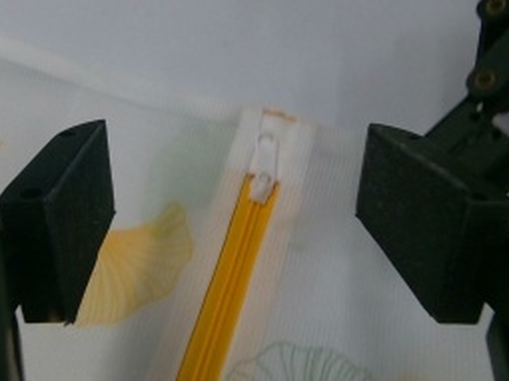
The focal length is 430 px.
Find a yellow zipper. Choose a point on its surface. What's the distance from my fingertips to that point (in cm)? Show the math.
Where the fingertips would meet: pixel (226, 145), depth ≈ 10.8 cm
Yellow zipper: pixel (224, 304), depth ≈ 13.3 cm
Ahead = object depth − fingertip depth = 13.3 − 10.8 = 2.5 cm
Right of the fingertips ≈ 0.0 cm
Down from the fingertips ≈ 4.8 cm
Total distance = √(ahead² + right² + down²) = √(2.5² + 0.0² + 4.8²) = 5.4 cm
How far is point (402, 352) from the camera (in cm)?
13.1
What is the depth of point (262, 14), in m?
0.195
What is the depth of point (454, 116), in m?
0.124
